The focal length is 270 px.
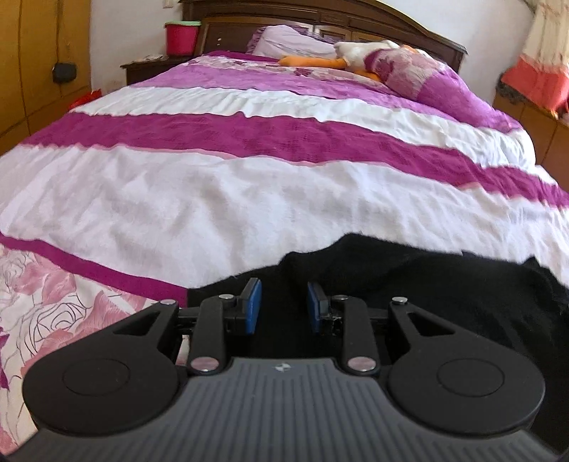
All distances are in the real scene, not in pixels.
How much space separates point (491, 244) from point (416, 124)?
14.91 inches

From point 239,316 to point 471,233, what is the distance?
0.264m

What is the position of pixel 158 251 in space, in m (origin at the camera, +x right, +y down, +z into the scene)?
(-0.093, 0.021, 0.181)

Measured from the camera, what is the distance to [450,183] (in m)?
0.327

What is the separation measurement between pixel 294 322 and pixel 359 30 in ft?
6.438

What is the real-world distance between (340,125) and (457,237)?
0.986 feet

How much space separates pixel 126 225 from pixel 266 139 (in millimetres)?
237

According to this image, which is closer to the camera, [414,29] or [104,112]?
[104,112]

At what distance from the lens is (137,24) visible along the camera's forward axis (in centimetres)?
138.8

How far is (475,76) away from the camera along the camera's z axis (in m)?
1.515

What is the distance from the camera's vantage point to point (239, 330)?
0.093 m

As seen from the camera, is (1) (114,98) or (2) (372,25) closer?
(1) (114,98)

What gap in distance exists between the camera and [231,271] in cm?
18.0

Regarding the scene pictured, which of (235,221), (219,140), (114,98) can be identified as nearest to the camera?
(235,221)

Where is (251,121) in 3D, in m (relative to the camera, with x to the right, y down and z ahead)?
(-0.054, -0.172, 0.426)

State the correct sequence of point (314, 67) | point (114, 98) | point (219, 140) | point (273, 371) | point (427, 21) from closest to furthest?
point (273, 371)
point (219, 140)
point (114, 98)
point (314, 67)
point (427, 21)

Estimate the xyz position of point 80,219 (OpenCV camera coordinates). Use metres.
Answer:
(-0.187, -0.003, 0.192)

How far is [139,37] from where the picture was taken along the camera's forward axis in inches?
57.55

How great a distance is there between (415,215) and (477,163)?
359 mm

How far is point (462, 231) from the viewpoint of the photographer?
0.237 m

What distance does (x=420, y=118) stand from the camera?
1.702 feet

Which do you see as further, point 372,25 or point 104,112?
point 372,25

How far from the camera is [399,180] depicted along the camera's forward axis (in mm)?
294
